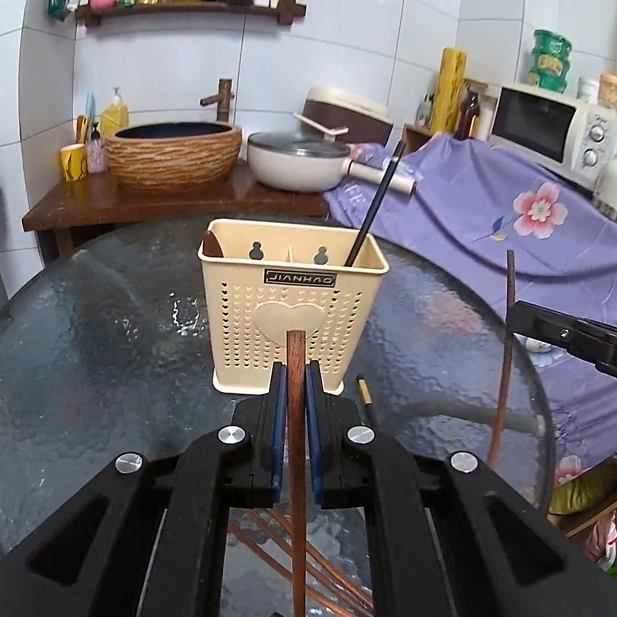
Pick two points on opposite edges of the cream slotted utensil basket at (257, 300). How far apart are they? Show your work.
Real span ≈ 12.9 cm
Opposite edges: (207, 304), (367, 315)
Span in the image = √((367 - 207)² + (315 - 304)²) = 160 px
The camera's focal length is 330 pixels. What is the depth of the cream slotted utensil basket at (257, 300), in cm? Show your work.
Depth = focal length · real span / span in the image = 330 · 12.9 / 160 = 26.6 cm
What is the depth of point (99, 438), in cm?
24.6
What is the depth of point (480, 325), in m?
0.467
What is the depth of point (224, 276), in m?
0.240
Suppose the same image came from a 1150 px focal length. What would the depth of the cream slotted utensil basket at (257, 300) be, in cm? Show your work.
Depth = focal length · real span / span in the image = 1150 · 12.9 / 160 = 92.7 cm
